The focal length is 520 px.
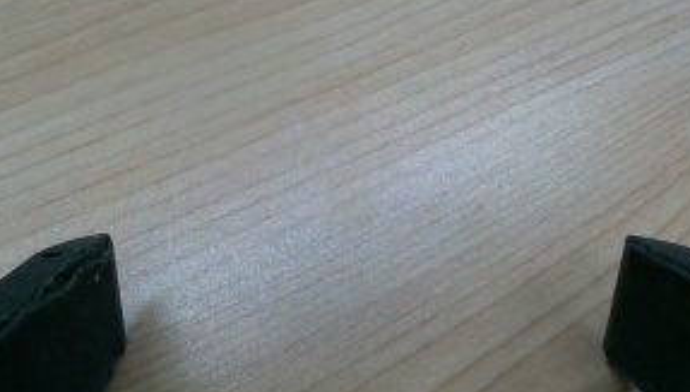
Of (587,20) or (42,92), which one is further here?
(587,20)

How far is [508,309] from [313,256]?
0.040m

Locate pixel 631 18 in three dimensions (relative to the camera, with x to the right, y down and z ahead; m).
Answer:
(0.076, -0.047, 0.146)

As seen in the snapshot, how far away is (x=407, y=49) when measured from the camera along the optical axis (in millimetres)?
136

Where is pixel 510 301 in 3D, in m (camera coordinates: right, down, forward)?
(0.032, 0.021, 0.104)

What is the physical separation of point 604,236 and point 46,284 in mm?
105

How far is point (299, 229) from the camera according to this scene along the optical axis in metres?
0.109

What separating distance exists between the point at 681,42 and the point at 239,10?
4.54 inches

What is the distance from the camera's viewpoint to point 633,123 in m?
0.128

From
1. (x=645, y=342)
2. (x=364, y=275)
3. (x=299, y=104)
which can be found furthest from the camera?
(x=299, y=104)

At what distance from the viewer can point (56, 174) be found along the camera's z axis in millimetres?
112

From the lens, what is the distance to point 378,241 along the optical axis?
0.357 ft

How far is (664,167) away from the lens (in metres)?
0.122

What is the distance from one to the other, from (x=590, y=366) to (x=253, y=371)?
2.47 inches

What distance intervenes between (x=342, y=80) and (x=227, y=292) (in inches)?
2.35

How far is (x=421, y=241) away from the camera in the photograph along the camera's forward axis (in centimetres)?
10.9

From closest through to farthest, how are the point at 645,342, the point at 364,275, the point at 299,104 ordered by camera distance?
1. the point at 645,342
2. the point at 364,275
3. the point at 299,104

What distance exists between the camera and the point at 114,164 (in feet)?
0.375

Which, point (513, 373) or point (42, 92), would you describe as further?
point (42, 92)

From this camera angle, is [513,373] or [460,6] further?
[460,6]

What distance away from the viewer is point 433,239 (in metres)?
0.110

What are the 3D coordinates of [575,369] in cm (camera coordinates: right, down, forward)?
(4.3, 3.2, 9.8)
